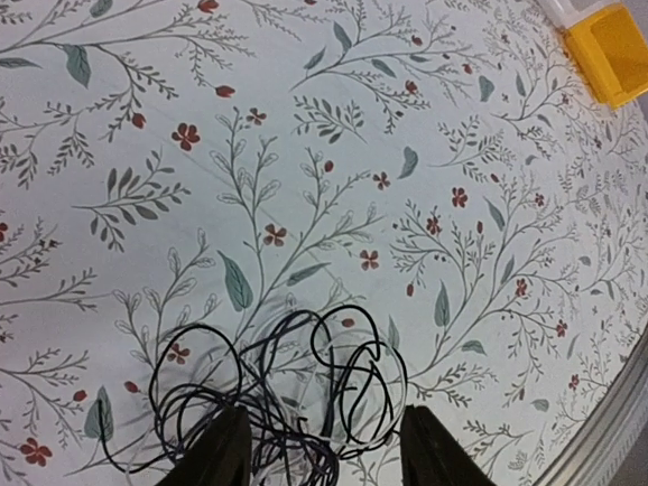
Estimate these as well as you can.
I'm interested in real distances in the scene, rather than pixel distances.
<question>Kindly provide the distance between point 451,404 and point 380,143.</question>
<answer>7.6 inches</answer>
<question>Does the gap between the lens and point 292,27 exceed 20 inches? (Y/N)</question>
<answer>N</answer>
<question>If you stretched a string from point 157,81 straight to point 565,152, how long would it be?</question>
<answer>15.3 inches</answer>
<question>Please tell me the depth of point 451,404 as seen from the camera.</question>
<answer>9.8 inches</answer>
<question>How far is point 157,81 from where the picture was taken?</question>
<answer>8.1 inches</answer>
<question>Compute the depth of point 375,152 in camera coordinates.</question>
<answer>10.0 inches</answer>
